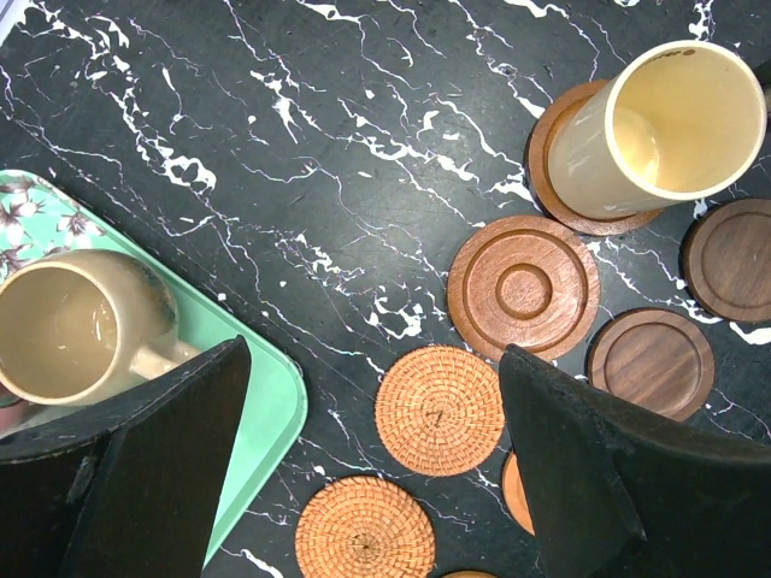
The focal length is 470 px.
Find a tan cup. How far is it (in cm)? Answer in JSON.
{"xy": [672, 129], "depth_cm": 30.5}
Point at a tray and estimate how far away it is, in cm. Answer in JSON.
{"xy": [41, 222], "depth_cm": 36.3}
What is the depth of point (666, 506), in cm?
6.1
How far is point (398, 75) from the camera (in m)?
0.347
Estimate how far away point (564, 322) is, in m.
0.340
